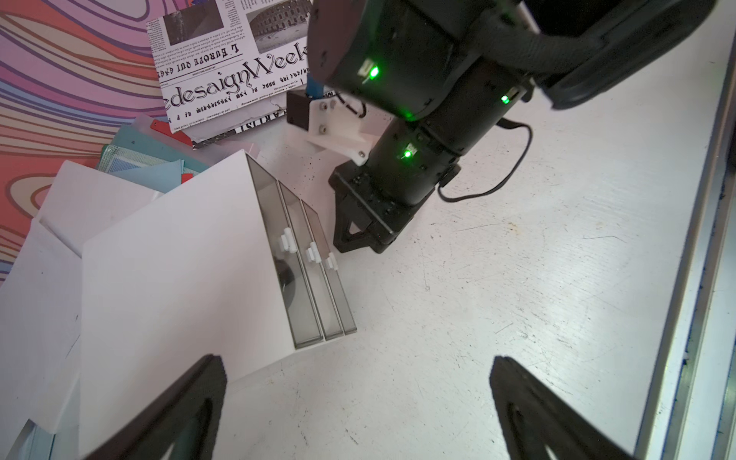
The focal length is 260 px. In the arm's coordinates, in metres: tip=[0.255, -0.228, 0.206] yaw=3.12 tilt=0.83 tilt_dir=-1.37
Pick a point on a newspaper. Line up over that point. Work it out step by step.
Newspaper: pixel (228, 48)
Where the gripper would land: (411, 338)
Gap right in the picture ~ -0.227 m
Gap up in the picture ~ 0.355 m
Picture right, in the arm's axes = (cos(yaw), sin(yaw)) = (cos(3.12), sin(3.12)) = (-1.000, 0.022)
Picture up, in the arm's axes = (-sin(yaw), cos(yaw)) = (-0.022, -1.000)
Move = gap right * picture right + gap up * picture up = -0.227 * (-1.000, 0.022) + 0.355 * (-0.022, -1.000) = (0.219, -0.360) m
Target = tip + move = (0.255, -0.228) + (0.219, -0.360) = (0.474, -0.588) m
Distance to move = sqrt(0.219**2 + (-0.360)**2) = 0.421 m
Lined up before the move (within 0.02 m)? 0.421 >= 0.02, so no
